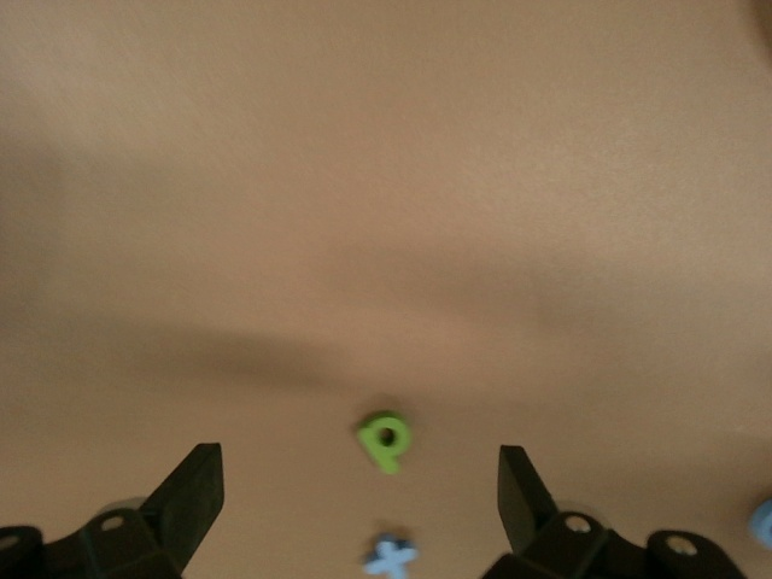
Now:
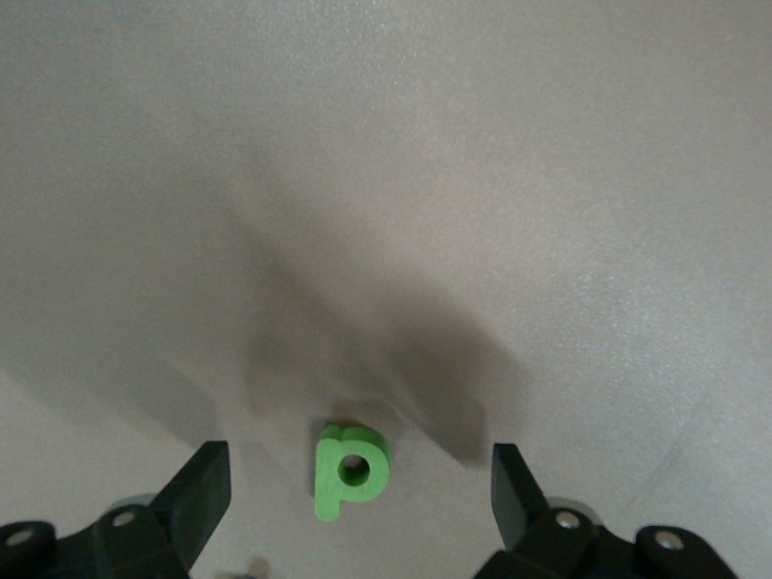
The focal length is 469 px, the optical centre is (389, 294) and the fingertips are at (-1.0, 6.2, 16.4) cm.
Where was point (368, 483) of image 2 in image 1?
[398, 438]
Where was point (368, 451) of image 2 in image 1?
[386, 422]
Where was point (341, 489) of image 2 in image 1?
[385, 450]
